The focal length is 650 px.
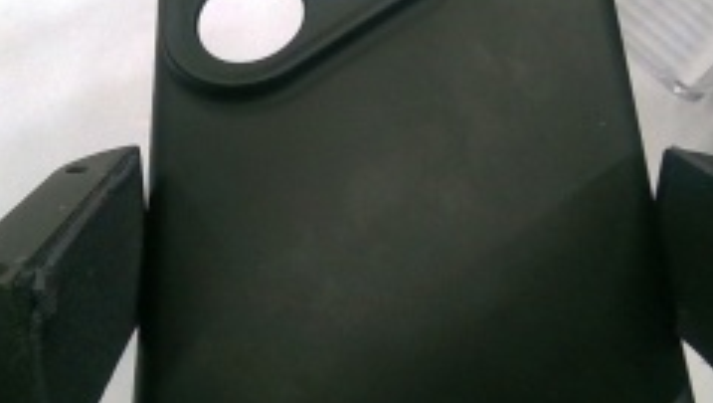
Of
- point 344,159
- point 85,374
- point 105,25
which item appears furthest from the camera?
point 105,25

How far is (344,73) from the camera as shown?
10.2cm

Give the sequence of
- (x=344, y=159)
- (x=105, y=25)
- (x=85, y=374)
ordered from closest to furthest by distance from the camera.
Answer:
(x=85, y=374), (x=344, y=159), (x=105, y=25)

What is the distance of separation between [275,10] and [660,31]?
0.163 m

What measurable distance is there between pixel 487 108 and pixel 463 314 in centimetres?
3.1

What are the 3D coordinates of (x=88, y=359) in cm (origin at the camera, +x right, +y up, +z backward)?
(-3.3, -1.9, -7.8)

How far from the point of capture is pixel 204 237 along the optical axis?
0.096 m

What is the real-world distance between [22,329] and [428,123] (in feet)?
0.202

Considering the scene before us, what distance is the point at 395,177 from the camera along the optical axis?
0.316ft

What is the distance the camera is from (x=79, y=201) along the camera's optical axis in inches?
3.10

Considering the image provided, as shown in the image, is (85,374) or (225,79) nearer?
(85,374)

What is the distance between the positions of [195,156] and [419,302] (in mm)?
41

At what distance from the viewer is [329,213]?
0.313ft

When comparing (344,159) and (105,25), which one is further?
(105,25)

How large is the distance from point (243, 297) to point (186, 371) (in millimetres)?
13

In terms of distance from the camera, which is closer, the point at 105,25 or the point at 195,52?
the point at 195,52

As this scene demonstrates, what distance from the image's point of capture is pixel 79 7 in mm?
203

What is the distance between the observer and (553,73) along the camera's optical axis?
9.9 cm

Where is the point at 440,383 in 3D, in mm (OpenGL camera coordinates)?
(11, -24, -88)

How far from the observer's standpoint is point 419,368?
3.50 inches

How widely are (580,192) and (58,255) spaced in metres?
0.069

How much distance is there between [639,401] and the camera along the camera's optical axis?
0.086 m

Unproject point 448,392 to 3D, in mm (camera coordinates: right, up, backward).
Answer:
(12, -25, -88)
